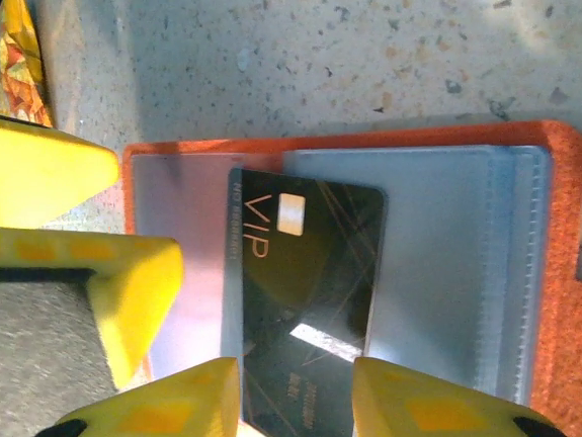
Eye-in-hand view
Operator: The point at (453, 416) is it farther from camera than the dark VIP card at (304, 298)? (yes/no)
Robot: no
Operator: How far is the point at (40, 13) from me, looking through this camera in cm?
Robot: about 33.8 centimeters
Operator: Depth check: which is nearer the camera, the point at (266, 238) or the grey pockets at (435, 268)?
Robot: the grey pockets at (435, 268)
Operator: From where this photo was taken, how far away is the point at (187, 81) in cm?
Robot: about 17.4 centimeters
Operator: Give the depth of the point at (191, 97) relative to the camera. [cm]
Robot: about 17.2 centimeters
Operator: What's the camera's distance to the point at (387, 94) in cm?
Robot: about 10.3 centimeters
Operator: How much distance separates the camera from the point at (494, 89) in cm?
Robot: about 8.4 centimeters
